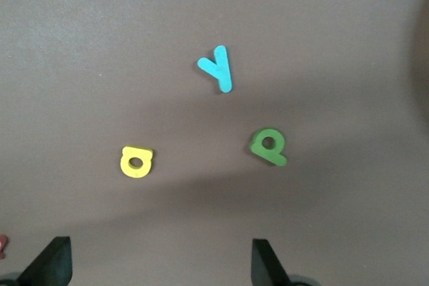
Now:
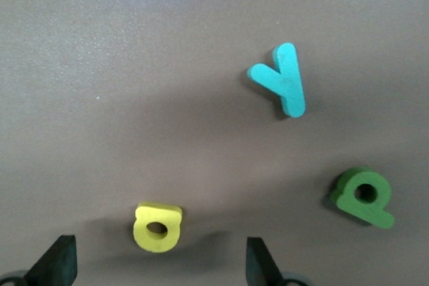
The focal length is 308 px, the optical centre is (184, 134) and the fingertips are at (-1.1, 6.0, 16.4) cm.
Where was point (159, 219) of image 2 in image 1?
[138, 156]
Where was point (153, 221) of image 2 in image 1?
[133, 157]
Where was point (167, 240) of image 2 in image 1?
[142, 169]
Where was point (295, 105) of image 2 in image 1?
[225, 85]
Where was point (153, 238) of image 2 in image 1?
[133, 168]
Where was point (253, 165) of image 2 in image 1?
[200, 123]
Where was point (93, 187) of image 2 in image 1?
[95, 134]
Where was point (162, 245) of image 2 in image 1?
[139, 173]
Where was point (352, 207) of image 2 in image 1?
[260, 151]
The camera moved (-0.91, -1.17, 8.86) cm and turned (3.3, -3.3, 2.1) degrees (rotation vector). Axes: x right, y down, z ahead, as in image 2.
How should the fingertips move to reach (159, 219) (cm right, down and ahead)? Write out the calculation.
Same point in image 1: (138, 156)
Lens distortion: small
Corrected for the turn = (138, 156) rotated by (-3.3, 3.3, -2.1) degrees = (157, 175)
Disparity in y = 175 - 219 = -44 px
Pixels from centre = 175 - 134 = 41 px
Depth = (focal length · move down - pixels from centre · move ahead) / disparity = (308 · (-1.17) - 41 · 8.86) / (-44) = (-360.36 - 363.26) / (-44) = -723.62 / (-44) = 16.4 cm
Right of the camera = (x - centre x) · depth / focal length = (159 - 184) · 16.4 / 308 = -1.3 cm
Down from the camera = (y - centre y) · depth / focal length = (219 - 134) · 16.4 / 308 = 4.5 cm
Offset = (right, down, depth) - fingertips = (-1.3, 4.5, 16.4) - (-1.1, 6.0, 16.4) = (-0.2, -1.5, 0.0) cm
Between the fingers? maybe
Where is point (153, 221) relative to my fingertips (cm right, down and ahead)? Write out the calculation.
Same point in image 1: (133, 157)
Lens distortion: small
Corrected for the turn = (133, 157) rotated by (-3.3, 3.3, -2.1) degrees = (152, 176)
Disparity in y = 176 - 221 = -45 px
Pixels from centre = 176 - 134 = 42 px
Depth = (focal length · move down - pixels from centre · move ahead) / disparity = (308 · (-1.17) - 42 · 8.86) / (-45) = (-360.36 - 372.12) / (-45) = -732.48 / (-45) = 16.3 cm
Right of the camera = (x - centre x) · depth / focal length = (153 - 184) · 16.3 / 308 = -1.6 cm
Down from the camera = (y - centre y) · depth / focal length = (221 - 134) · 16.3 / 308 = 4.6 cm
Offset = (right, down, depth) - fingertips = (-1.6, 4.6, 16.3) - (-1.1, 6.0, 16.4) = (-0.5, -1.4, -0.1) cm
Between the fingers? maybe
